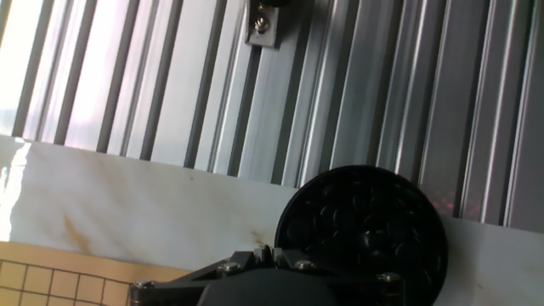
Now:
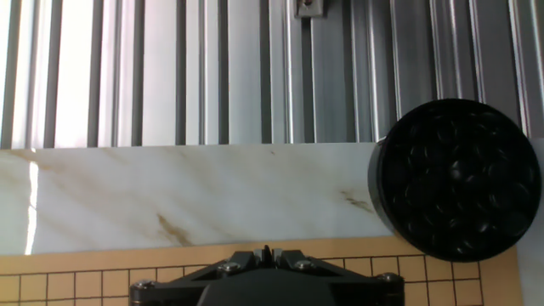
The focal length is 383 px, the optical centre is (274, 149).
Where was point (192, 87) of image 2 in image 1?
[127, 95]
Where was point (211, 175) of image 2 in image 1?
[126, 188]
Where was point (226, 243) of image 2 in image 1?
[124, 259]
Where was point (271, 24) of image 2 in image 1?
[220, 47]
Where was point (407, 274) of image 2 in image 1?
out of view
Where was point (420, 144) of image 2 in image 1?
[331, 203]
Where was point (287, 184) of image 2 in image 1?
[200, 212]
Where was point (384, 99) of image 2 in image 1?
[316, 146]
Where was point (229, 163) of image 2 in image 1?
[147, 180]
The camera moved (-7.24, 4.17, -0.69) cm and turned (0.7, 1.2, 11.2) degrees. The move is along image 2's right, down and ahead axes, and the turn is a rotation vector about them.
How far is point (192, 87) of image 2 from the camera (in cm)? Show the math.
Same point in image 1: (127, 95)
Lens distortion: small
With the camera's turn undone = (127, 95) rotated by (-0.7, -1.2, -11.2) degrees = (111, 130)
Parallax in x = 111 - 192 = -81 px
Pixels from centre = 111 - 274 = -163 px
Depth = (focal length * move right - pixels from centre * move ahead) / parallax = (383 * (-7.24) - (-163) * (-0.69)) / (-81) = (-2772.92 - 112.47) / (-81) = -2885.39 / (-81) = 35.6 cm
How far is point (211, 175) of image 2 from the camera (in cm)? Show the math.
Same point in image 1: (126, 188)
Lens distortion: small
With the camera's turn undone = (126, 188) rotated by (-0.7, -1.2, -11.2) degrees = (127, 222)
Parallax in x = 127 - 211 = -84 px
Pixels from centre = 127 - 274 = -147 px
Depth = (focal length * move right - pixels from centre * move ahead) / parallax = (383 * (-7.24) - (-147) * (-0.69)) / (-84) = (-2772.92 - 101.43) / (-84) = -2874.35 / (-84) = 34.2 cm
